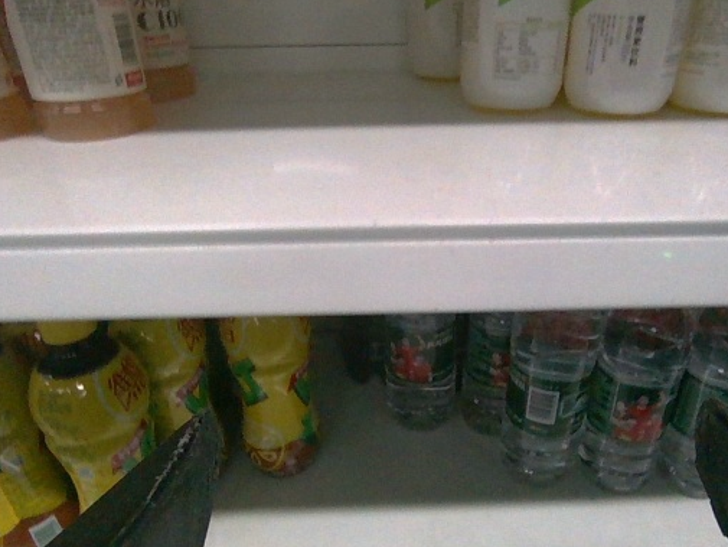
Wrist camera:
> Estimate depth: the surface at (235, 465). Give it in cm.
49 cm
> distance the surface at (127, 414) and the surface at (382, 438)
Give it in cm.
23 cm
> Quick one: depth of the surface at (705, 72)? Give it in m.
0.33 m
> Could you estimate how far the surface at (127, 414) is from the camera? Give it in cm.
36 cm
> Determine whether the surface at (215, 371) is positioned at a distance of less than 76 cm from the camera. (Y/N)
Y
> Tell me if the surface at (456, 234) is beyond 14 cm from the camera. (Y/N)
Y
